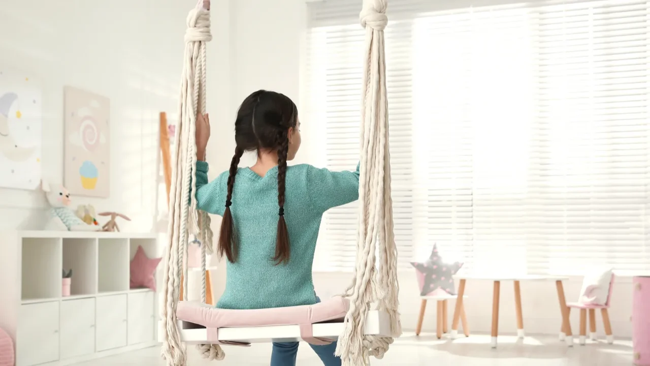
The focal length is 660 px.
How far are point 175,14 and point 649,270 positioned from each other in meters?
4.20

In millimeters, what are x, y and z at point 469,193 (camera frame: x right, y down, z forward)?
(1159, 87, 5262)

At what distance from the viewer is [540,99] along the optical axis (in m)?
5.19

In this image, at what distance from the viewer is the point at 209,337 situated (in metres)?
1.57

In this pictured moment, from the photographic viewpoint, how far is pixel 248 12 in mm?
5961

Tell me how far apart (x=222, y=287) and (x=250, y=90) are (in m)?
1.77

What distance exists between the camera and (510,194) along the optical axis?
17.0 ft

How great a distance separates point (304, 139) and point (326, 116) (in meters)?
0.27

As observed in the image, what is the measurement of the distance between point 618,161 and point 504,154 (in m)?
0.84

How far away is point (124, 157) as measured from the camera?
4.72m

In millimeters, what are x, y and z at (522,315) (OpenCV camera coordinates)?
(1447, 970, 4828)

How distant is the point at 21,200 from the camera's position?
12.5 feet

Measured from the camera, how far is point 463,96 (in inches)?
211

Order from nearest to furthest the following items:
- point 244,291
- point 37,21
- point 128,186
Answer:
point 244,291, point 37,21, point 128,186

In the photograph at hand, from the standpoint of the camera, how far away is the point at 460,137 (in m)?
5.33

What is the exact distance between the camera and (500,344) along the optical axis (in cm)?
445

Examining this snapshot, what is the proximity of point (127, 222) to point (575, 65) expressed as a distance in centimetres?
361

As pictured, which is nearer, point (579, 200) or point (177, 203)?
point (177, 203)

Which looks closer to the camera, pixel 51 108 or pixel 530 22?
pixel 51 108

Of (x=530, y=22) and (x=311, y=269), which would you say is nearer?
(x=311, y=269)

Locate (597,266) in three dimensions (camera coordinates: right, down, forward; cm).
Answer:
(205, 62, 494)

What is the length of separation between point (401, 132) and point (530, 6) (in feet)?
4.70

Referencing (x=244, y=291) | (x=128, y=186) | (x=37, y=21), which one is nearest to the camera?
(x=244, y=291)
